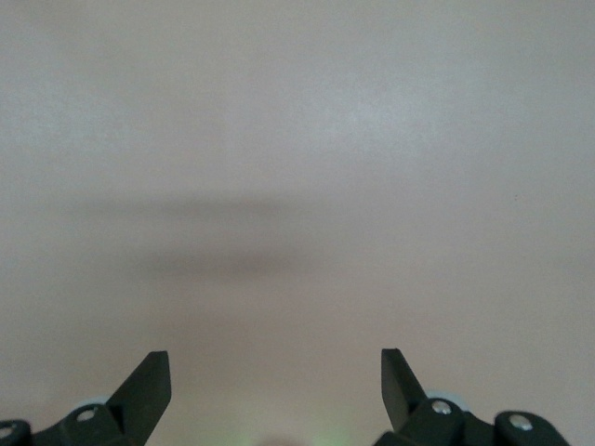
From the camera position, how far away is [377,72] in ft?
1.809

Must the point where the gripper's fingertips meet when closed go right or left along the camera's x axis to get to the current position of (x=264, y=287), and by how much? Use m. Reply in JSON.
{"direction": "left", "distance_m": 0.050}

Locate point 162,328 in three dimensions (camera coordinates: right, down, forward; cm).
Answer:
(-24.8, 18.8, 64.5)

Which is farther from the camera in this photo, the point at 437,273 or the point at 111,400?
the point at 437,273

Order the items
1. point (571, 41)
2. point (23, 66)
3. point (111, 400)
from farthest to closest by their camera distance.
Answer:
point (23, 66) → point (571, 41) → point (111, 400)

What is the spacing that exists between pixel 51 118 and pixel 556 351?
94.6 cm

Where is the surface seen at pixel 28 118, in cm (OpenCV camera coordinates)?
(-44.4, -17.4, 58.3)

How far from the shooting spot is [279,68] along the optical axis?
21.87 inches

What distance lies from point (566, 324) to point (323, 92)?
22.56 inches

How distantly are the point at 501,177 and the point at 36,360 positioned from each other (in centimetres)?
88.2

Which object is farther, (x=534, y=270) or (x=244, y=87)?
(x=534, y=270)

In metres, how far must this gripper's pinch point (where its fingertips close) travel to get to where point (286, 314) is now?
0.479

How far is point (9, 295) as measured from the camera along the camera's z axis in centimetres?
64.2

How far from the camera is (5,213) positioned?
2.016 feet

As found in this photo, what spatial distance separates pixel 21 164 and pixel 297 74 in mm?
484

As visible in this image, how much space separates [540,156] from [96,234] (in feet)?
2.446

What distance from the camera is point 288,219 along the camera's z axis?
60.0 cm

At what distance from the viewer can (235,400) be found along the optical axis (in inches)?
26.27

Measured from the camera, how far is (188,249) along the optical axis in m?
0.616

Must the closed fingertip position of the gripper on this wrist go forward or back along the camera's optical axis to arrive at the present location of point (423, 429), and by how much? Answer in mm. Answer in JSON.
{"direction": "back", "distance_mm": 68}

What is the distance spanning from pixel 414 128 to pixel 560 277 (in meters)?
0.355

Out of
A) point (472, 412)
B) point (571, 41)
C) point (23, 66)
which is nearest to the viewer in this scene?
point (571, 41)

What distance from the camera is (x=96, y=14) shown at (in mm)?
550

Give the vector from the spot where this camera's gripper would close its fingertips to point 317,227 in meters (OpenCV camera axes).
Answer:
(0.040, -0.055, 0.437)

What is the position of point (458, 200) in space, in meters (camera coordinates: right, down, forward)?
(0.259, -0.039, 0.584)

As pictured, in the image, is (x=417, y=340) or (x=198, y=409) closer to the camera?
(x=417, y=340)

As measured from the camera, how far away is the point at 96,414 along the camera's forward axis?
10.3 cm
